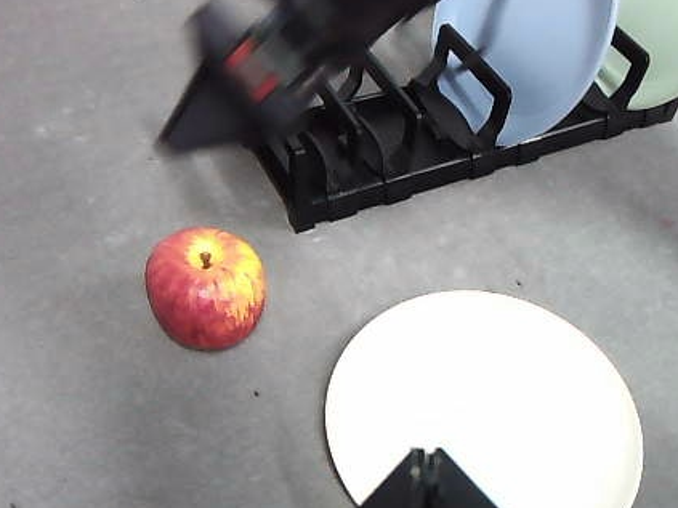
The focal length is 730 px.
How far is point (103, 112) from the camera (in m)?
0.615
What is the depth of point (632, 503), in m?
0.462
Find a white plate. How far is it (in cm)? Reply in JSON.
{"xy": [476, 375], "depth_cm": 50.0}
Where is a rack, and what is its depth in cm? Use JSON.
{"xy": [427, 140], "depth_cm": 62.6}
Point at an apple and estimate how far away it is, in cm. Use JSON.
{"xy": [202, 271], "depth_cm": 44.9}
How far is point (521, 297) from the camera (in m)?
0.555
